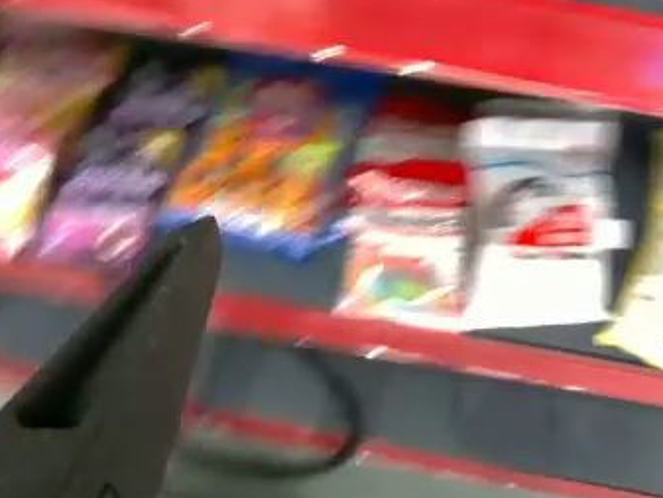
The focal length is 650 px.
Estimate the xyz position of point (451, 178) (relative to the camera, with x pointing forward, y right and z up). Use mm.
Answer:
(649, 122, 71)

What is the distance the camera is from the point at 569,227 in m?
0.619

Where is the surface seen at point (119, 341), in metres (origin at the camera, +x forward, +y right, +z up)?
(0.096, -0.030, -0.013)

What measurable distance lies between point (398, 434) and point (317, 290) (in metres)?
0.414

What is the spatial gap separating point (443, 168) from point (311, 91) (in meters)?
0.172

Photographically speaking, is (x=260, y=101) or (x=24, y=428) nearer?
(x=24, y=428)

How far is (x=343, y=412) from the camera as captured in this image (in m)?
0.988

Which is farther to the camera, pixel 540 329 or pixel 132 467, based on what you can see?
pixel 540 329

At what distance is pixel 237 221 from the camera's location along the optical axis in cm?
66.8

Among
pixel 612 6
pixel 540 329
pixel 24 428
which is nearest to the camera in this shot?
pixel 24 428

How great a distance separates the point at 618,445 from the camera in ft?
3.069

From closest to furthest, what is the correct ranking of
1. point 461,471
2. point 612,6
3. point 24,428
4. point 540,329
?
point 24,428 < point 612,6 < point 540,329 < point 461,471

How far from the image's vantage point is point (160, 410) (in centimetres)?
10.2

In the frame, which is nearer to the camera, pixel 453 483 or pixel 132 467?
pixel 132 467

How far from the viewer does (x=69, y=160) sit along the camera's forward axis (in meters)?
0.743

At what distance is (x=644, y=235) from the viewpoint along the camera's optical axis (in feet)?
2.118

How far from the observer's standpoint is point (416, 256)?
2.084ft

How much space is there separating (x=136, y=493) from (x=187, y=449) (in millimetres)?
1034

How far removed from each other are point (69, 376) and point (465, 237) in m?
0.575

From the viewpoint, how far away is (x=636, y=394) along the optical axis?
2.020 feet

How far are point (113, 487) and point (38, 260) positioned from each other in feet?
2.224

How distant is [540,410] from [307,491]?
15.16 inches

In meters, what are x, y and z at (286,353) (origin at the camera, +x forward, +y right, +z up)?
(1.032, -0.068, -0.165)
